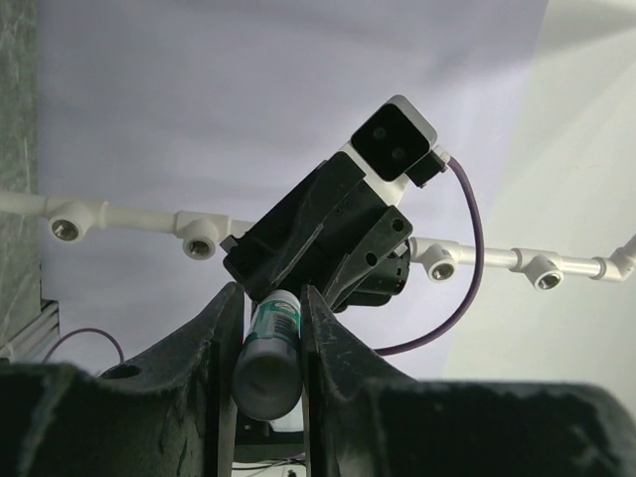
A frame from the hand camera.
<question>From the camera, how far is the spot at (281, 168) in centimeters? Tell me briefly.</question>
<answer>About 81.7 centimetres from the camera.</answer>
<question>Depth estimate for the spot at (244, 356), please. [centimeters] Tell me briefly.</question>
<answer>Estimated at 11.5 centimetres.</answer>
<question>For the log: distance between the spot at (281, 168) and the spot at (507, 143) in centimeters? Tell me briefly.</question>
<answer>Somewhere around 46.4 centimetres.</answer>
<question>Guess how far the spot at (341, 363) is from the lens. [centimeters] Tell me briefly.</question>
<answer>The depth is 8.1 centimetres.</answer>
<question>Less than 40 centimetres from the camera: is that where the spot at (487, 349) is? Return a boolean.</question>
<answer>False</answer>
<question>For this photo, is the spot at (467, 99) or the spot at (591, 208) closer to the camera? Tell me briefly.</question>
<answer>The spot at (467, 99) is nearer the lens.</answer>
